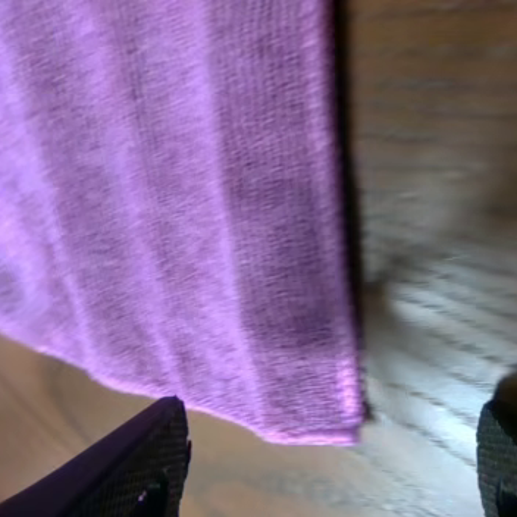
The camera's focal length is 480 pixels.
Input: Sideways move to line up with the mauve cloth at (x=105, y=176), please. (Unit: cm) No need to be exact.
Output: 7 centimetres to the left
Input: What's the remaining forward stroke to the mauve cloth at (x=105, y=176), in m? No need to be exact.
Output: about 0.07 metres
